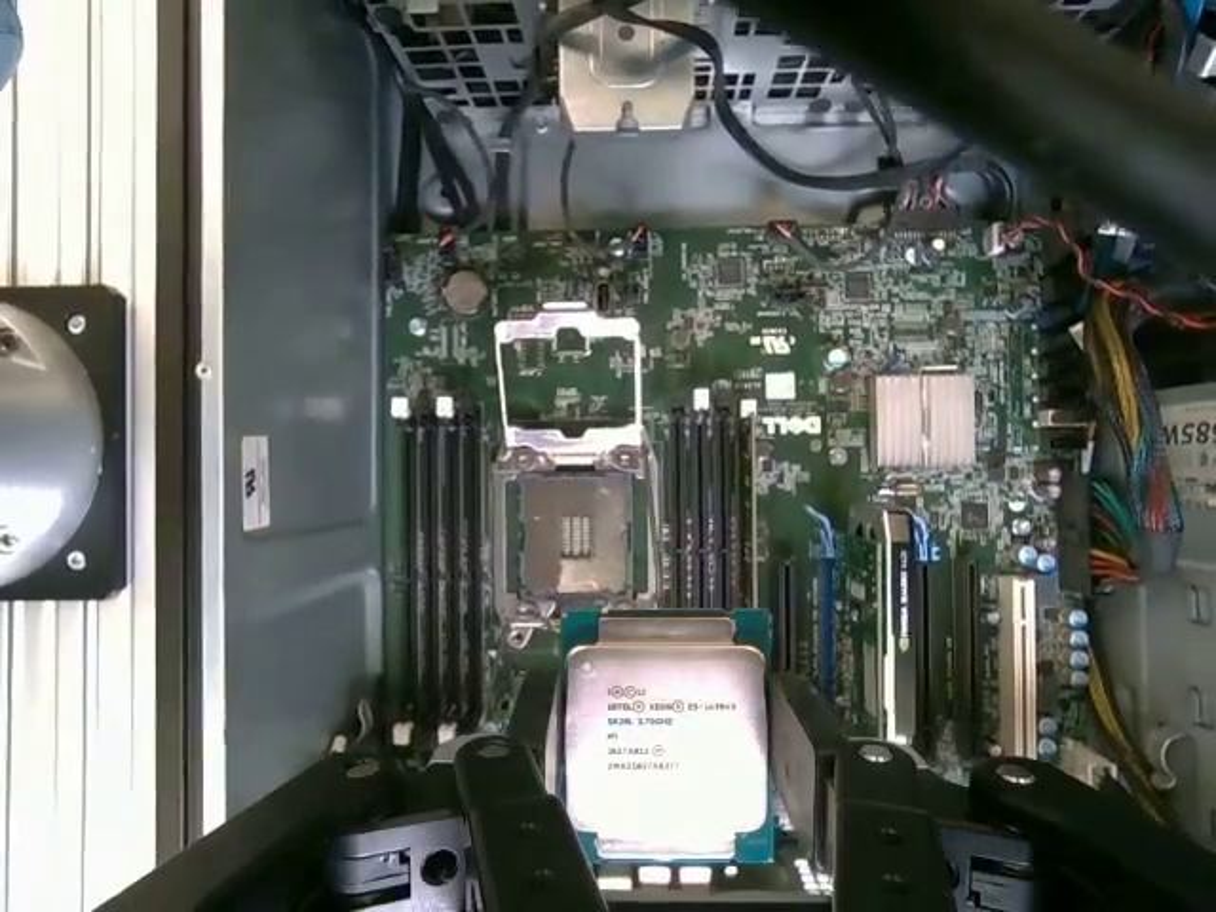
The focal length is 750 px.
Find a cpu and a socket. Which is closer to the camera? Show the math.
Cpu: at (667, 751), depth ≈ 15.2 cm
Socket: at (567, 540), depth ≈ 34.5 cm
Comparison: 15.2 < 34.5
Closer: cpu
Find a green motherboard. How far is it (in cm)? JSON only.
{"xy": [855, 341], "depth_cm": 34.4}
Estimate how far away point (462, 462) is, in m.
0.35
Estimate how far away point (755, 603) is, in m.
0.34
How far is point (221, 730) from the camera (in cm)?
20.3
